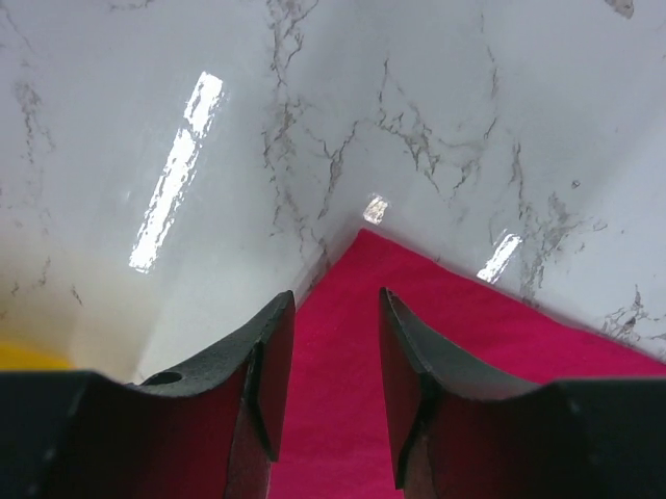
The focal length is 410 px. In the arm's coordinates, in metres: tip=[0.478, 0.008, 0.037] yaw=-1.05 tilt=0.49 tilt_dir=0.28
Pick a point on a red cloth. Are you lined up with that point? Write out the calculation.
Red cloth: at (334, 456)
Where the gripper would land: (328, 276)
Error right in the image ≈ 0.003 m
Error up in the image ≈ -0.111 m
Image right, in the arm's axes = (cos(yaw), sin(yaw)) = (cos(-1.05), sin(-1.05)) = (0.498, -0.867)
Image up, in the arm's axes = (-sin(yaw), cos(yaw)) = (0.867, 0.498)
Move = error right · image right + error up · image up = 0.003 · (0.498, -0.867) + (-0.111) · (0.867, 0.498) = (-0.095, -0.058) m
Goal = tip + move = (0.478, 0.008) + (-0.095, -0.058) = (0.383, -0.050) m
Distance to move = √((-0.095)² + (-0.058)²) = 0.111 m
Lined up (within 0.02 m)? 0.111 ≥ 0.02, so no
